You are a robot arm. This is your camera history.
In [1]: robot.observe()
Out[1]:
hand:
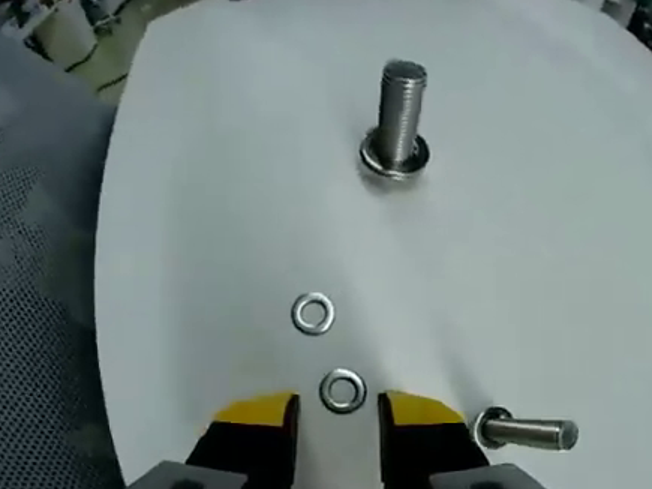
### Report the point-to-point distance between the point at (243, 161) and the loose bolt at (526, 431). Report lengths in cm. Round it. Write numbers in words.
Nineteen centimetres.

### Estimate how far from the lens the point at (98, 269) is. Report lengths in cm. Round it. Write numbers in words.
Fifteen centimetres.

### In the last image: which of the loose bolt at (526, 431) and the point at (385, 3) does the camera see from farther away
The point at (385, 3).

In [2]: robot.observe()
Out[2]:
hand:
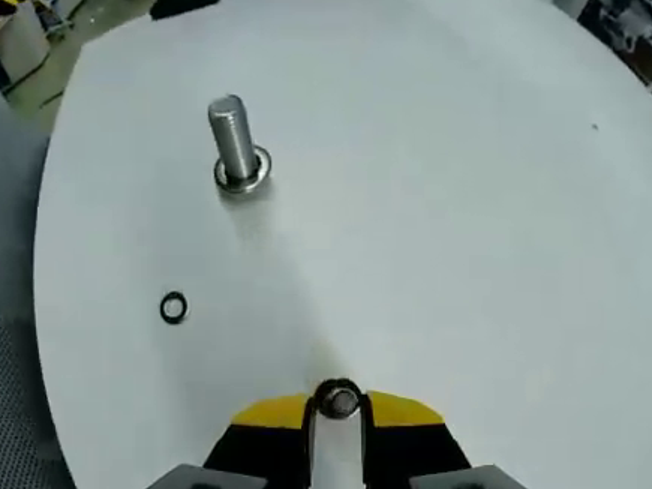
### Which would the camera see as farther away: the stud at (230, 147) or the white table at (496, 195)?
The white table.

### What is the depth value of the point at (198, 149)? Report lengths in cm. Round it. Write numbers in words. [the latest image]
Twenty-one centimetres.

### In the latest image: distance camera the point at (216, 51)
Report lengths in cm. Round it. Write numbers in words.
Twenty-eight centimetres.

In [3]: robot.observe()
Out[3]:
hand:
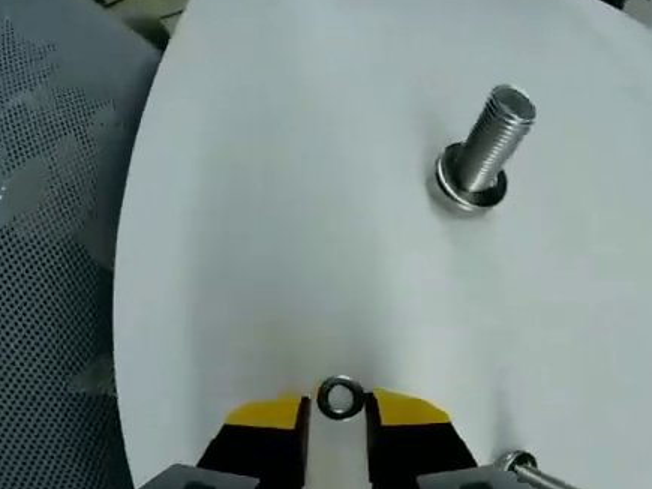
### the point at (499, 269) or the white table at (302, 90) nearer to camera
The point at (499, 269).

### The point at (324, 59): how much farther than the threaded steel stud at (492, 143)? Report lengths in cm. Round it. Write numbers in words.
Nine centimetres.

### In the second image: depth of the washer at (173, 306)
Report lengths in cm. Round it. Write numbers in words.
Sixteen centimetres.

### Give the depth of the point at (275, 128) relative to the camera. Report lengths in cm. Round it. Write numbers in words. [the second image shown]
Twenty-two centimetres.

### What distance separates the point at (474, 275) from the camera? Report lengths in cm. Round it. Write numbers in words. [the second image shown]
Eighteen centimetres.

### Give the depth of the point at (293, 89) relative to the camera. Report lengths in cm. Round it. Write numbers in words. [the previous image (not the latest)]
Twenty-four centimetres.

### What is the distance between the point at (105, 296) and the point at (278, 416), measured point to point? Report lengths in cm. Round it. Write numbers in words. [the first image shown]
Thirteen centimetres.

